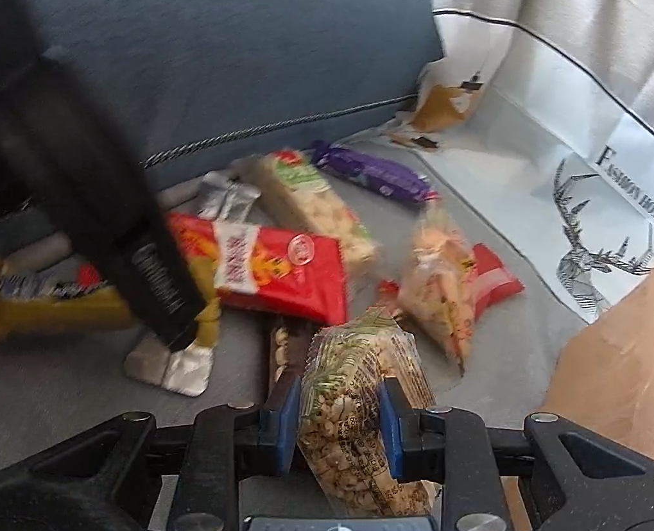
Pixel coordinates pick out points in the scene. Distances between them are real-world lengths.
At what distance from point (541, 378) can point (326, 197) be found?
0.695 feet

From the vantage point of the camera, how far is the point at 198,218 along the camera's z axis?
26.9cm

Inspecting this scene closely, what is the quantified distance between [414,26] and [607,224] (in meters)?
0.336

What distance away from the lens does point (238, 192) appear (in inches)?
12.52

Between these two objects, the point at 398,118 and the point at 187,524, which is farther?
the point at 398,118

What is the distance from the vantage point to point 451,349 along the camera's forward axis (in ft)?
0.966

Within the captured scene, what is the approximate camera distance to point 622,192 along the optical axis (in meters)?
0.503

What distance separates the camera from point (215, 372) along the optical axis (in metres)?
0.229

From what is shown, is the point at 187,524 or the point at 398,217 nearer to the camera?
the point at 187,524

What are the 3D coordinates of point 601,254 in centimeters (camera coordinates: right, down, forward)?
(33.3, -1.4, 51.6)

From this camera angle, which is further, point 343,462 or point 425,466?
point 343,462

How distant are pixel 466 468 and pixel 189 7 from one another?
23.6cm

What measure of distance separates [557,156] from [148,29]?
48.2 cm

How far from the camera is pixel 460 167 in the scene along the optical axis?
0.487 metres

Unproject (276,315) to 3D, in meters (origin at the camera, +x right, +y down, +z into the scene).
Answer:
(-0.027, 0.027, 0.254)

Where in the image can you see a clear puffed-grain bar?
[355, 409]

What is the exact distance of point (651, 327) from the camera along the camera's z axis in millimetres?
237

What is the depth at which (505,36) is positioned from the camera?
474 millimetres
